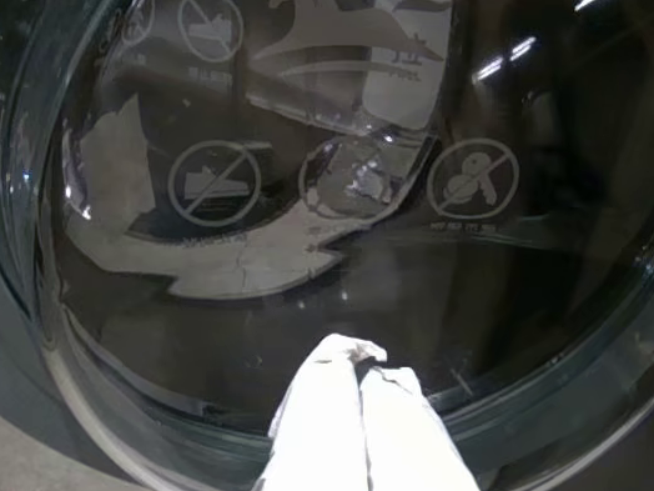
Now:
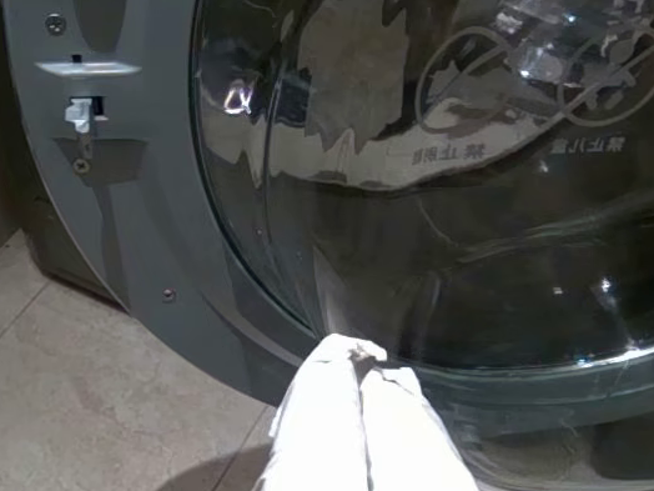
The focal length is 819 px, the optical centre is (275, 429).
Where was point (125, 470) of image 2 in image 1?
out of view
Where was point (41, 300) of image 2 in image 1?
out of view
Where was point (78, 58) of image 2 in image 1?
out of view
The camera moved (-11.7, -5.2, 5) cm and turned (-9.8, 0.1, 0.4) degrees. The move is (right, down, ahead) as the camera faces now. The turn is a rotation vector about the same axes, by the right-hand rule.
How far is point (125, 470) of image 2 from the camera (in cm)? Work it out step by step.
In image 1: out of view, so can't triangulate
Depth: about 86.1 cm
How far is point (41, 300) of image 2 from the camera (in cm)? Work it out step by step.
In image 1: out of view, so can't triangulate
Depth: about 98.4 cm
